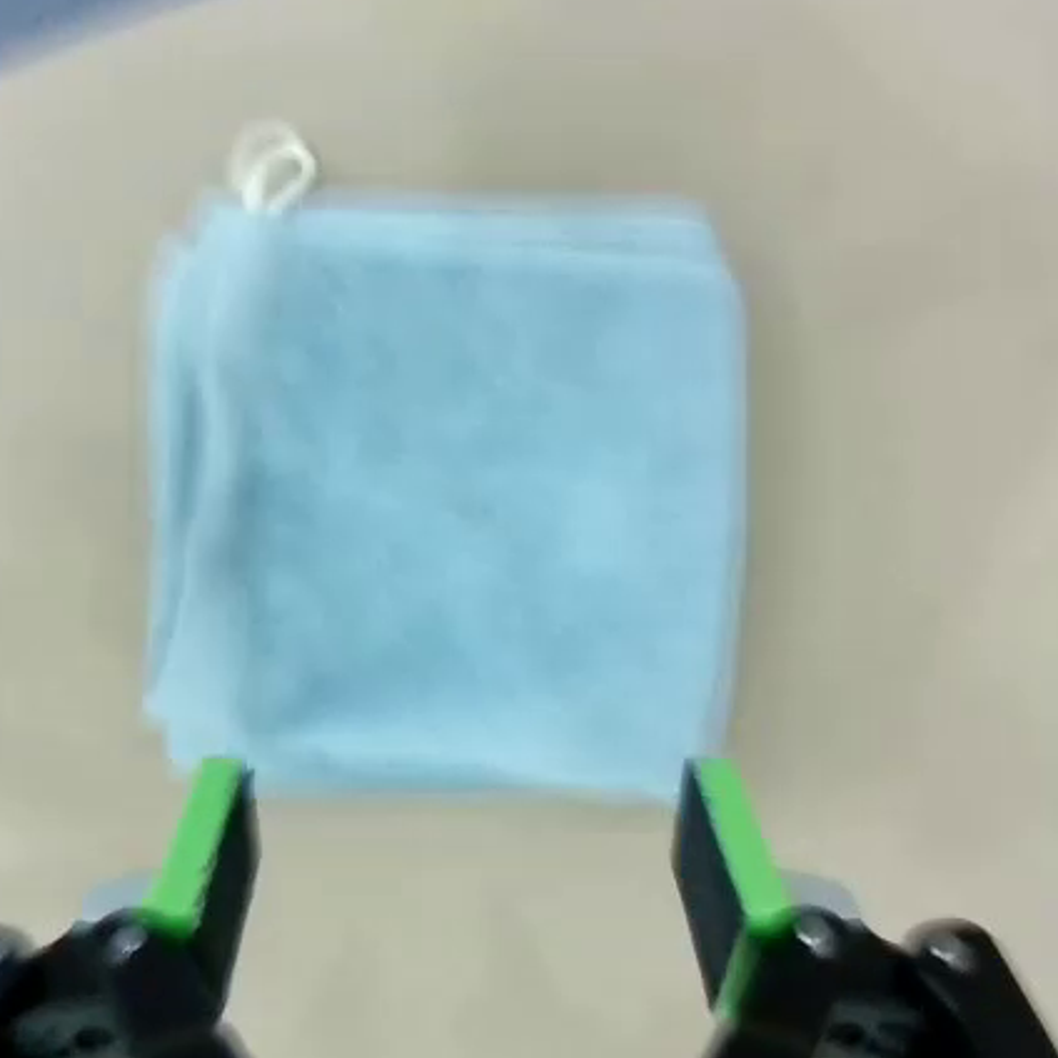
Camera distance of the folded light blue towel (cm)?
26.9 centimetres.

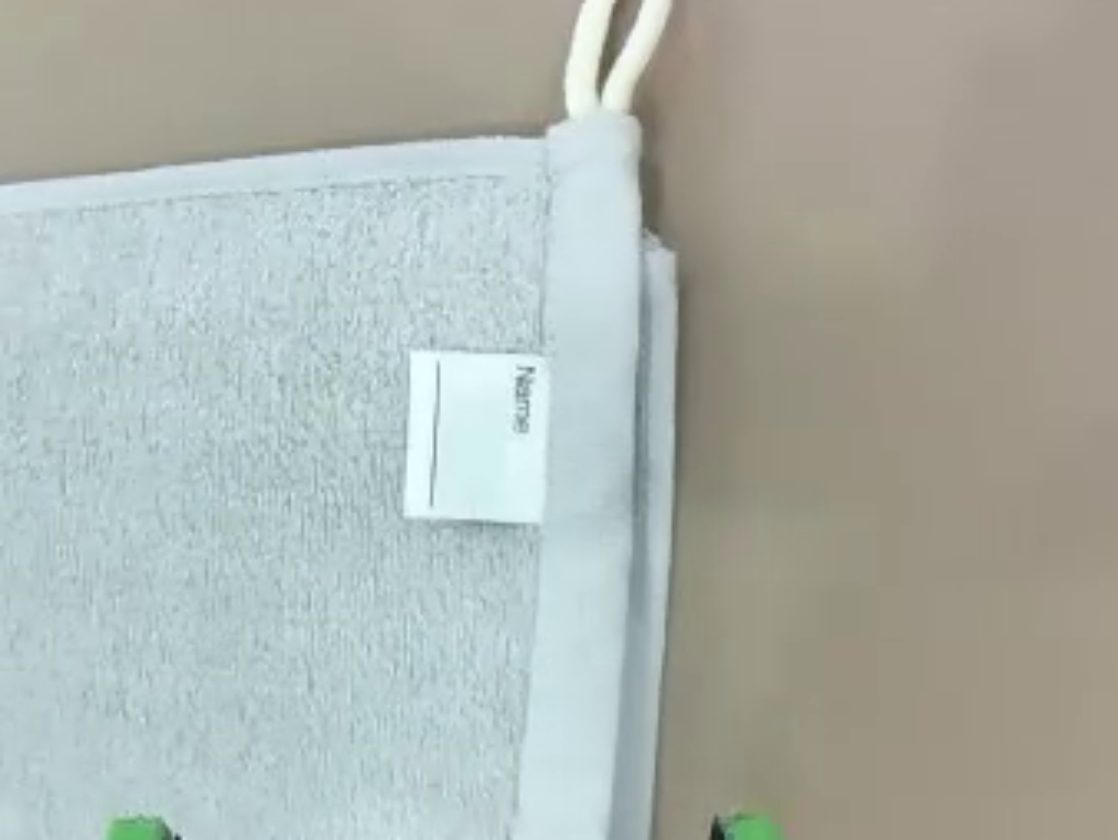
Camera distance of the cream-white towel (cm)?
26.4 centimetres.

